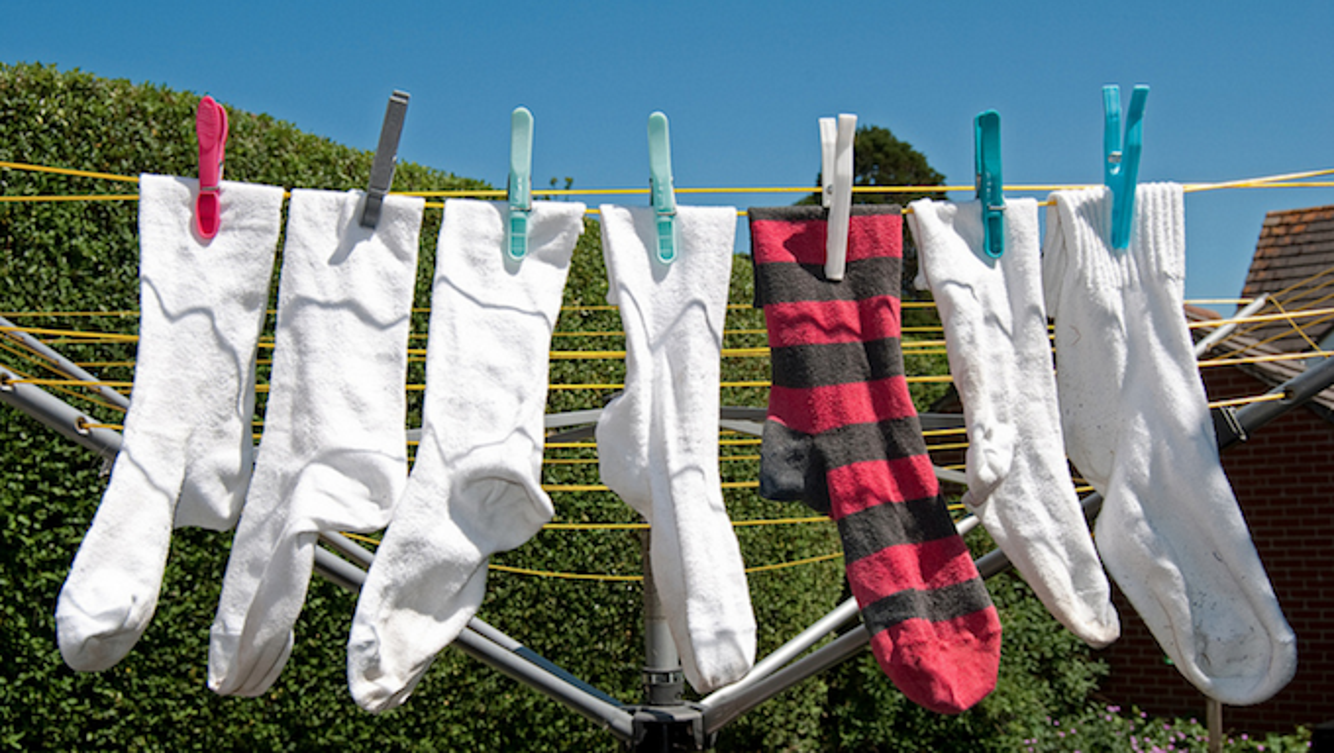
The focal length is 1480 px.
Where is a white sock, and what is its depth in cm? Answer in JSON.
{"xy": [1158, 444], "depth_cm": 78.8}
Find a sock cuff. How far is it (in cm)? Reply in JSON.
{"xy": [813, 232], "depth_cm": 79.9}
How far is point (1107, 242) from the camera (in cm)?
81.0
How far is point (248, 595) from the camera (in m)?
0.72
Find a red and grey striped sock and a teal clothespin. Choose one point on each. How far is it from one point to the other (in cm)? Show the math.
Red and grey striped sock: at (868, 453), depth ≈ 77.1 cm
Teal clothespin: at (1123, 157), depth ≈ 80.5 cm
Offset across the image ≈ 21.4 cm
Depth offset = 80.5 - 77.1 = 3.4 cm
Distance = √(offset across the image² + depth offset²) = √(21.4² + 3.4²) = 21.7 cm
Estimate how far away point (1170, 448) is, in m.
0.79
